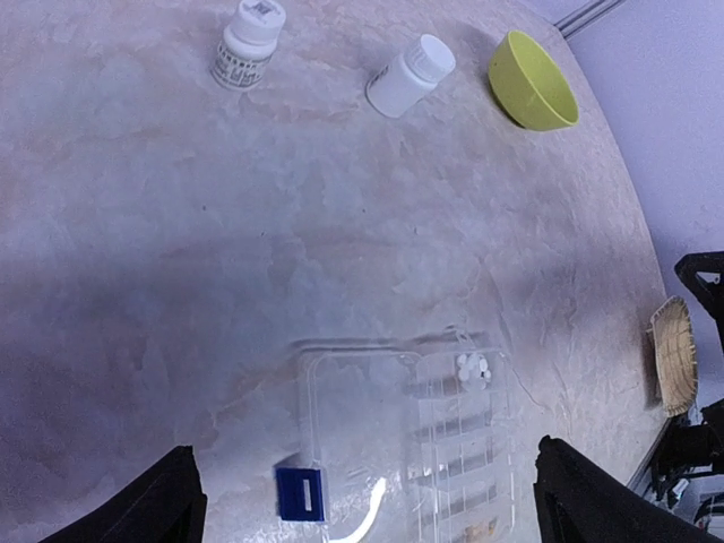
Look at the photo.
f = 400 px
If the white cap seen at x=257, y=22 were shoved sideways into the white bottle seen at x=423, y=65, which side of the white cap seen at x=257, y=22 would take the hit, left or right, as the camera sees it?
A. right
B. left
A
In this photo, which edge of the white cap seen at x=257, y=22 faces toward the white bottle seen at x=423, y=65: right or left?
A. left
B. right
B
